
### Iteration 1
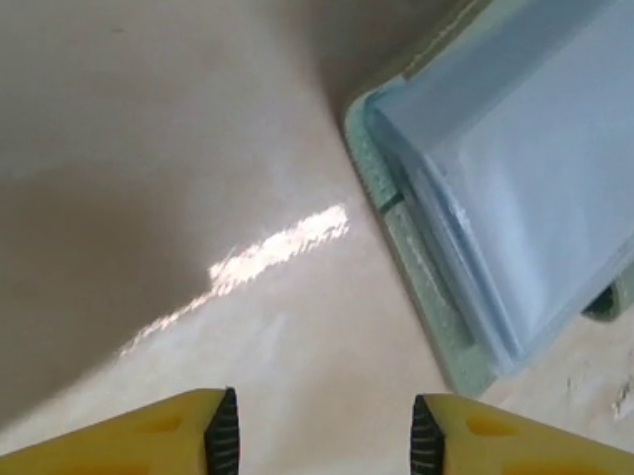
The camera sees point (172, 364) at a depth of 11.5 centimetres.
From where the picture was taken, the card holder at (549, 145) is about 12.9 centimetres away.
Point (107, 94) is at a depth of 9.7 centimetres.
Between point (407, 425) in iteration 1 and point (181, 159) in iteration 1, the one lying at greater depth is point (407, 425) in iteration 1.

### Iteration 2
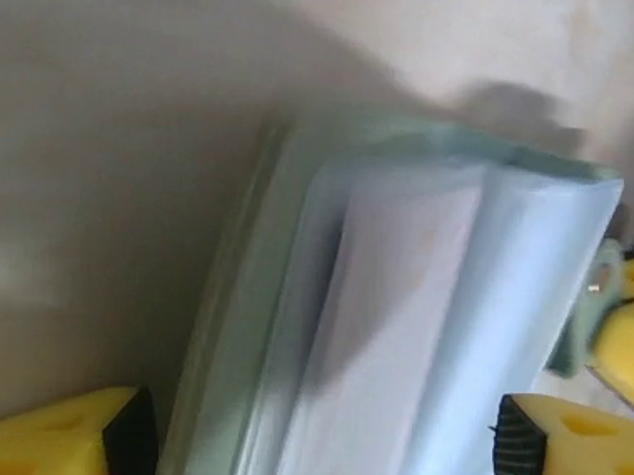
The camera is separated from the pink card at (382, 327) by 10.8 centimetres.
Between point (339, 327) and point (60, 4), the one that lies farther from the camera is point (339, 327).
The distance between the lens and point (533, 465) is 8.1 centimetres.
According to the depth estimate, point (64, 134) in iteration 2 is 7.5 centimetres from the camera.
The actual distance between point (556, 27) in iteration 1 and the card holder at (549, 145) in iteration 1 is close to 2.4 centimetres.
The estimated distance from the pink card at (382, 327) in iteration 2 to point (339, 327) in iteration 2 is 1.2 centimetres.
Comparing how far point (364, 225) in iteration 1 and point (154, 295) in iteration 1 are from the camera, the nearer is point (154, 295) in iteration 1.
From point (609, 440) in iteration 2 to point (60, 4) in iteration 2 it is 7.8 centimetres.
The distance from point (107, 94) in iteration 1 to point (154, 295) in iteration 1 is 3.4 centimetres.
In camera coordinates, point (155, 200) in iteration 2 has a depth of 8.9 centimetres.
